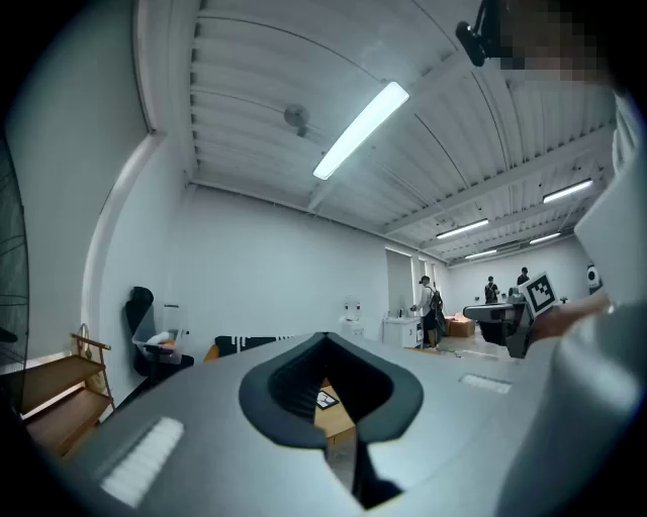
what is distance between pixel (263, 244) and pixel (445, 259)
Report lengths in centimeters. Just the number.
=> 655
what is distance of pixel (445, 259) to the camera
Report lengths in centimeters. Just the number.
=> 524
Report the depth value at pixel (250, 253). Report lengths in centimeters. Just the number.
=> 212
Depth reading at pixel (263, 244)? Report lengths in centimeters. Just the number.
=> 225
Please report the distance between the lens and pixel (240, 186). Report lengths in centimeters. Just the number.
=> 205
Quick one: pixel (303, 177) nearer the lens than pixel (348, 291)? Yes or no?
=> Yes.
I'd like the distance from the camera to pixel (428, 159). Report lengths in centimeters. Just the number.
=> 160
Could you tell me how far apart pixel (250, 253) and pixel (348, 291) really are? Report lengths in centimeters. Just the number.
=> 186
